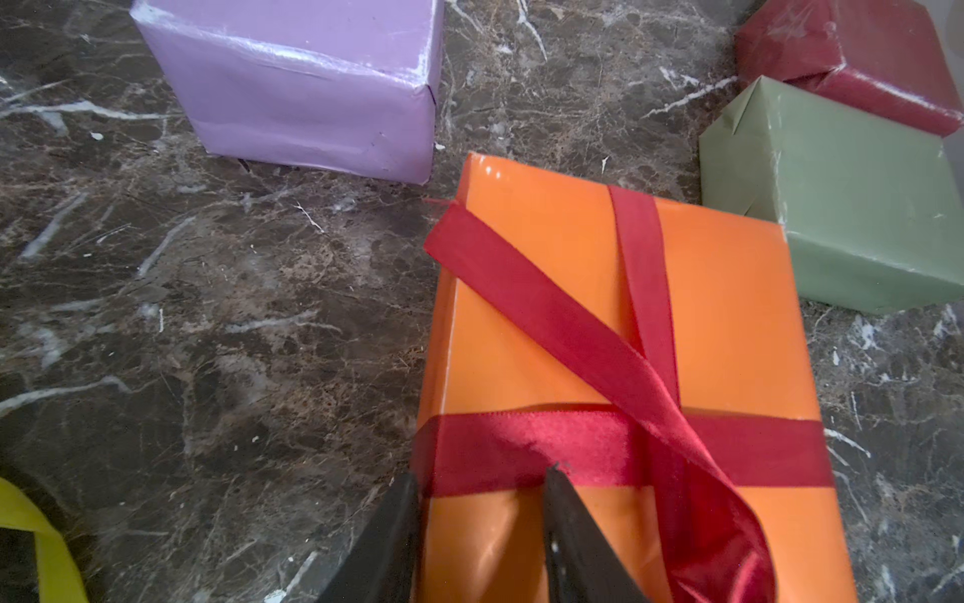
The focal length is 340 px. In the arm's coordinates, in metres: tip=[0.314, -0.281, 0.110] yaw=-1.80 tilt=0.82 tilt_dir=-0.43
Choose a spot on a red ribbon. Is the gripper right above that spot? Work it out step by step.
Red ribbon: at (487, 450)
Where the gripper would land: (477, 492)
Gap right in the picture ~ 0.002 m
Gap up in the picture ~ 0.011 m
Picture right, in the arm's axes = (cos(yaw), sin(yaw)) = (cos(-1.80), sin(-1.80)) = (-0.227, -0.974)
Picture up, in the arm's axes = (-sin(yaw), cos(yaw)) = (0.974, -0.227)
Move = gap right * picture right + gap up * picture up = 0.002 * (-0.227, -0.974) + 0.011 * (0.974, -0.227) = (0.010, -0.004) m
Goal = tip + move = (0.314, -0.281) + (0.010, -0.004) = (0.324, -0.285) m
Length of the move = sqrt(0.010**2 + (-0.004)**2) = 0.011 m
Lined up (within 0.02 m)? 0.011 < 0.02, so yes
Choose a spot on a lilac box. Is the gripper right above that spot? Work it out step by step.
Lilac box: at (303, 82)
Where the gripper would land: (477, 492)
Gap right in the picture ~ -0.079 m
Gap up in the picture ~ 0.164 m
Picture right, in the arm's axes = (cos(yaw), sin(yaw)) = (cos(-1.80), sin(-1.80)) = (-0.227, -0.974)
Picture up, in the arm's axes = (-sin(yaw), cos(yaw)) = (0.974, -0.227)
Move = gap right * picture right + gap up * picture up = -0.079 * (-0.227, -0.974) + 0.164 * (0.974, -0.227) = (0.178, 0.040) m
Goal = tip + move = (0.314, -0.281) + (0.178, 0.040) = (0.492, -0.241) m
Length of the move = sqrt(0.178**2 + 0.040**2) = 0.182 m
Lined up (within 0.02 m)? 0.182 >= 0.02, so no
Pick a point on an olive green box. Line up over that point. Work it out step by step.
Olive green box: at (808, 164)
Where the gripper would land: (477, 492)
Gap right in the picture ~ 0.243 m
Gap up in the picture ~ 0.175 m
Picture right, in the arm's axes = (cos(yaw), sin(yaw)) = (cos(-1.80), sin(-1.80)) = (-0.227, -0.974)
Picture up, in the arm's axes = (-sin(yaw), cos(yaw)) = (0.974, -0.227)
Move = gap right * picture right + gap up * picture up = 0.243 * (-0.227, -0.974) + 0.175 * (0.974, -0.227) = (0.115, -0.276) m
Goal = tip + move = (0.314, -0.281) + (0.115, -0.276) = (0.429, -0.557) m
Length of the move = sqrt(0.115**2 + (-0.276)**2) = 0.299 m
Lined up to begin with (within 0.02 m)? 0.299 >= 0.02, so no
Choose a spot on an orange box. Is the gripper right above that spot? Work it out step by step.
Orange box: at (741, 344)
Where the gripper would land: (477, 492)
Gap right in the picture ~ 0.094 m
Gap up in the picture ~ 0.041 m
Picture right, in the arm's axes = (cos(yaw), sin(yaw)) = (cos(-1.80), sin(-1.80)) = (-0.227, -0.974)
Picture up, in the arm's axes = (-sin(yaw), cos(yaw)) = (0.974, -0.227)
Move = gap right * picture right + gap up * picture up = 0.094 * (-0.227, -0.974) + 0.041 * (0.974, -0.227) = (0.019, -0.101) m
Goal = tip + move = (0.314, -0.281) + (0.019, -0.101) = (0.333, -0.382) m
Length of the move = sqrt(0.019**2 + (-0.101)**2) = 0.103 m
Lined up (within 0.02 m)? 0.103 >= 0.02, so no
